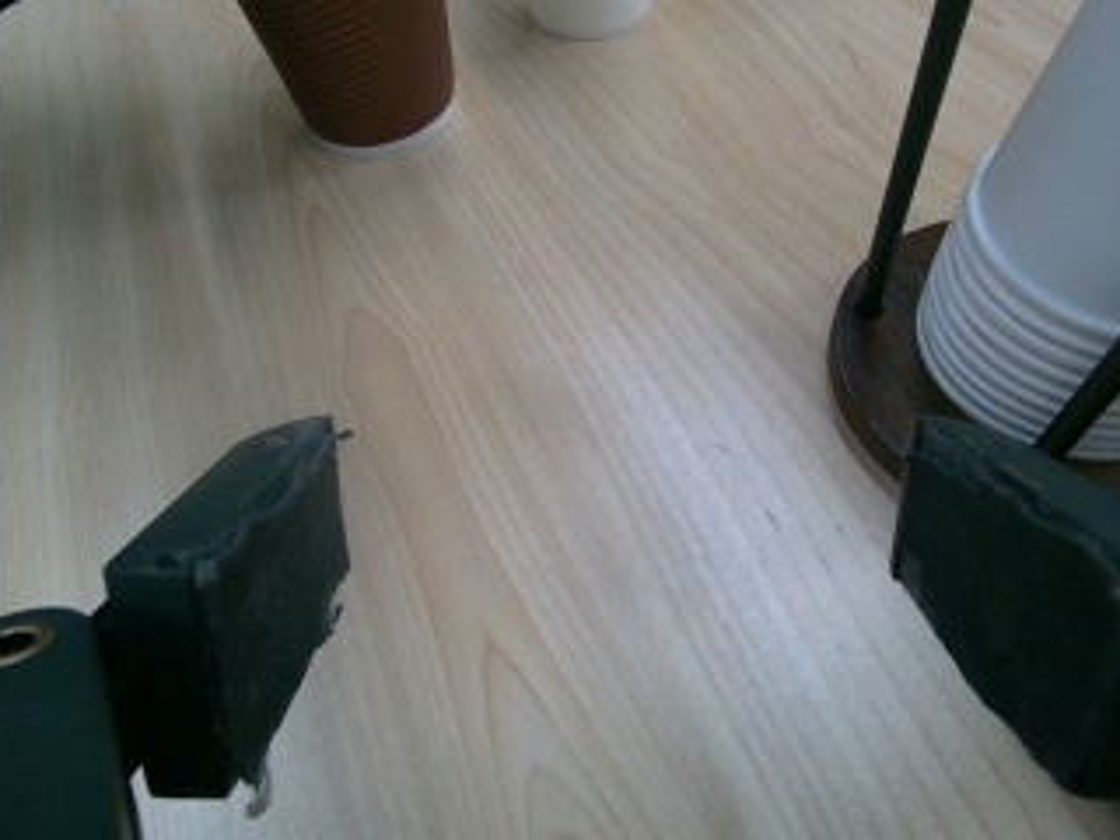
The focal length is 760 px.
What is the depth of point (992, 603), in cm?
7.9
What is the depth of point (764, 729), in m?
0.172
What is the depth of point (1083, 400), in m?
0.153
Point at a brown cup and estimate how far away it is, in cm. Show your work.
Location: (362, 50)
Edge pixels: (285, 77), (453, 77)
Span in the image = 453 − 285 = 168 px
True span ≈ 6.3 cm
Distance from the camera = focal length × true span ÷ span in the image = 760 × 6.3 ÷ 168 = 28.5 cm
